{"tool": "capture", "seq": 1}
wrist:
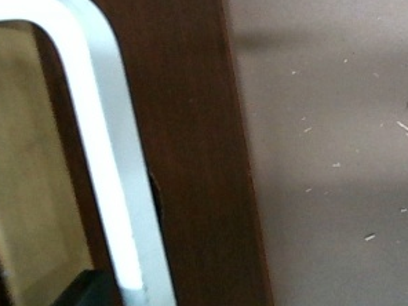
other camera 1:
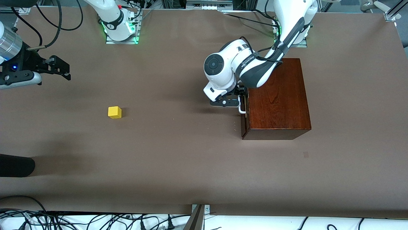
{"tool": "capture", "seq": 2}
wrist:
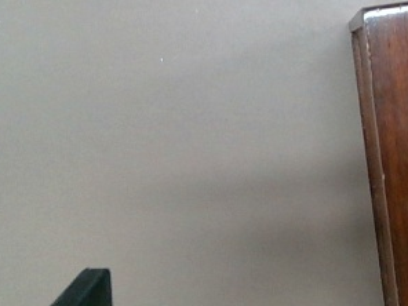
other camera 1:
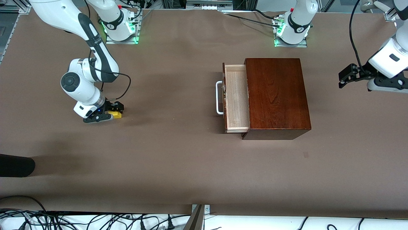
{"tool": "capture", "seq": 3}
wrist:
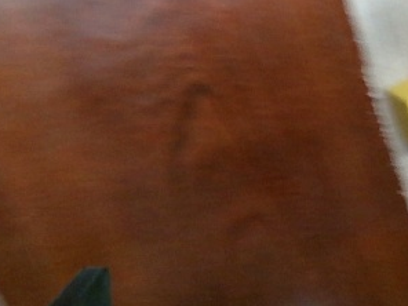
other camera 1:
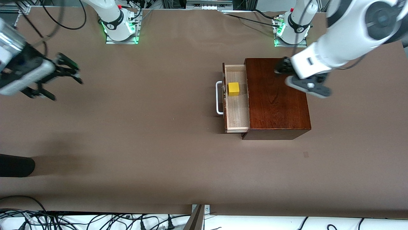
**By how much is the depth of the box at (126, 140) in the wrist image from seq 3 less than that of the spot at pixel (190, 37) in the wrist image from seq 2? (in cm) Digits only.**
24.3

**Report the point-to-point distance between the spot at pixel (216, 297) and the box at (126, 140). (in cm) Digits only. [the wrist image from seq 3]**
11.9

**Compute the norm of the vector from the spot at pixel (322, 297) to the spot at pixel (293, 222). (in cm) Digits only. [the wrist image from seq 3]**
6.1

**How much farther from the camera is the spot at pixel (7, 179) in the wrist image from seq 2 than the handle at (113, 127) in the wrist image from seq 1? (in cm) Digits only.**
50.4

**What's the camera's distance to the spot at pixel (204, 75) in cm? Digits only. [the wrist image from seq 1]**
24.3

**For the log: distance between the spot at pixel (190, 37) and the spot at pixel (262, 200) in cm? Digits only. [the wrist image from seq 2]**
18.9

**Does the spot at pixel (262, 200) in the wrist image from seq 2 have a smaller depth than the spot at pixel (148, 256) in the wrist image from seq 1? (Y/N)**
N

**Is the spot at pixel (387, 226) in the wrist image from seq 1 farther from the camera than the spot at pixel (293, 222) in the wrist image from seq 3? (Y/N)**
N

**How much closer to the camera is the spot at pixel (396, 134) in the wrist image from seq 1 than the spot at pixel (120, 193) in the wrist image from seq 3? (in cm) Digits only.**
7.7

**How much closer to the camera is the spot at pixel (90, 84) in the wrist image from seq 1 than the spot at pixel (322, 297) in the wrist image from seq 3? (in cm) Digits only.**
23.5

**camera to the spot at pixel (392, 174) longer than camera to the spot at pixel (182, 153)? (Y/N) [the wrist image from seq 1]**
Y

